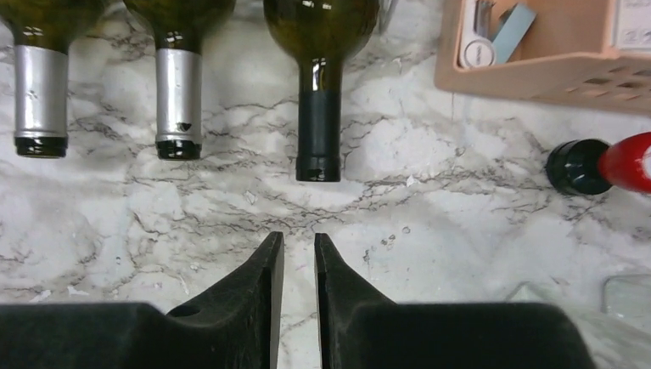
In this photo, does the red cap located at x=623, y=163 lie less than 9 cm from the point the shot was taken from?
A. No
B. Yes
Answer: A. No
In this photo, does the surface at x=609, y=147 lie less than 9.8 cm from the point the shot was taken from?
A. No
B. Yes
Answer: A. No
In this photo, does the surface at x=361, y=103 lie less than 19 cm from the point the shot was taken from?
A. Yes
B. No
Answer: B. No
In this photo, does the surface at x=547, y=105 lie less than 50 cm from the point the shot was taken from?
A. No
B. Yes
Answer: B. Yes
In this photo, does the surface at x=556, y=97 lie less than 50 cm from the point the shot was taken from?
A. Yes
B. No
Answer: A. Yes
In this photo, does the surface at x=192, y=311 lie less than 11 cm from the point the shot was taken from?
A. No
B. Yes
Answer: B. Yes
